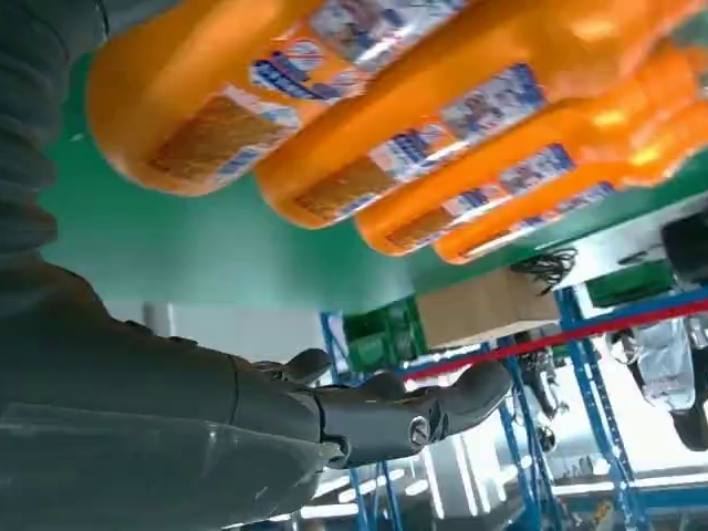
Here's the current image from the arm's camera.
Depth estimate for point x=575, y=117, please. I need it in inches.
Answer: approximately 12.2 inches
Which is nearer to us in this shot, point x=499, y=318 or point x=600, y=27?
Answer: point x=600, y=27
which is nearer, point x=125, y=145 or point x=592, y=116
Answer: point x=125, y=145
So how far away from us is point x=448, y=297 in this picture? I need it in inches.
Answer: approximately 35.6 inches
